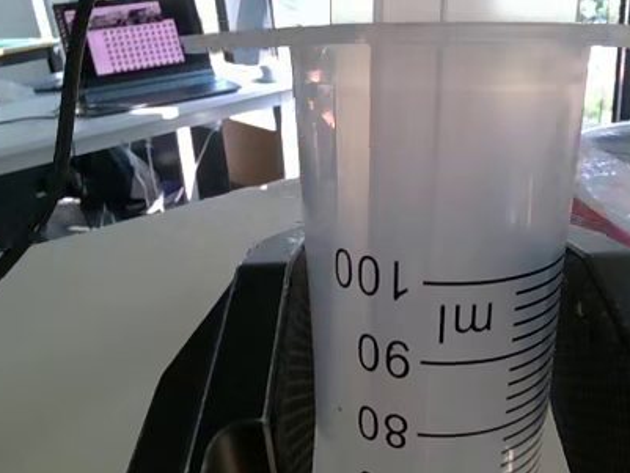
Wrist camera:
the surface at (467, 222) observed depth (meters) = 0.068
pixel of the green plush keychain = Not in the image.
